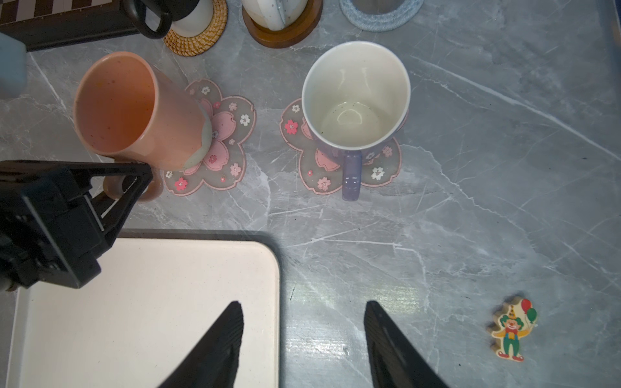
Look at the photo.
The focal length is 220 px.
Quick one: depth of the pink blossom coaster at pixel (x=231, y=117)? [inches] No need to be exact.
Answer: approximately 12in
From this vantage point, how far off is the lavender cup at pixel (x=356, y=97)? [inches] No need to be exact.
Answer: approximately 10in
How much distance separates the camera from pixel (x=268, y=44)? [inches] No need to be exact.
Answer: approximately 12in
